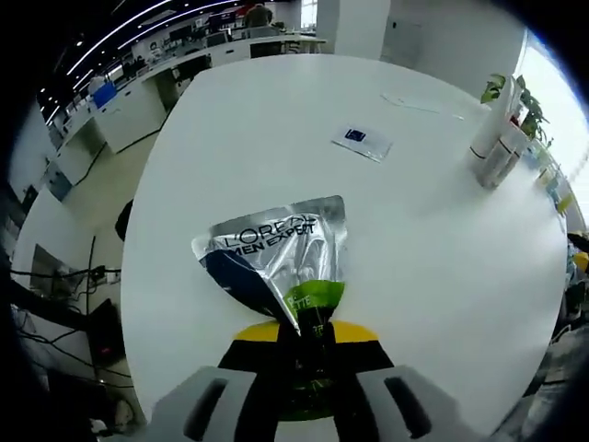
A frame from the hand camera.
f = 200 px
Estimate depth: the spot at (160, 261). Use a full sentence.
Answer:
The camera sees the spot at (160, 261) at a depth of 13.6 centimetres.
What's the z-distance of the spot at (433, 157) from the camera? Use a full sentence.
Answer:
From where the picture was taken, the spot at (433, 157) is about 21.6 centimetres away.
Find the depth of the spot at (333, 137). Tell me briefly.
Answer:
The camera depth at the spot at (333, 137) is 21.7 centimetres.
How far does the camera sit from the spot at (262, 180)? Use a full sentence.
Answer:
Along the camera's viewing axis, the spot at (262, 180) is 18.0 centimetres out.
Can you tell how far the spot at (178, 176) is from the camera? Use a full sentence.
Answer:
Seen from the camera, the spot at (178, 176) lies at a depth of 18.5 centimetres.
